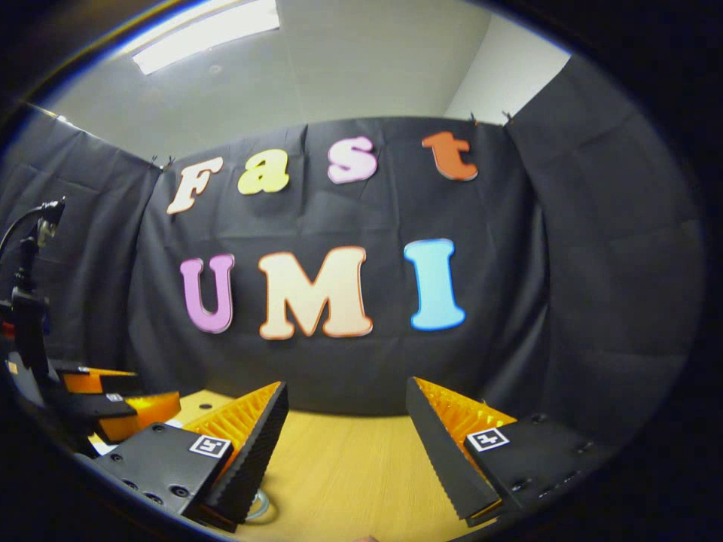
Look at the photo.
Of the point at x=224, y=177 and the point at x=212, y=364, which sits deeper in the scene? the point at x=224, y=177
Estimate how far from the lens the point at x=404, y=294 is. approximately 74.8 cm
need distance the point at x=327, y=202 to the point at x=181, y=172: approximately 89.5 cm
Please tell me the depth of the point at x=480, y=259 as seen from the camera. approximately 75.2 cm
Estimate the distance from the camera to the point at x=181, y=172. approximately 91.6 cm
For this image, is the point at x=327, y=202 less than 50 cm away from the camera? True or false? false
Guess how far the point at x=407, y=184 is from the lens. approximately 82.9 cm
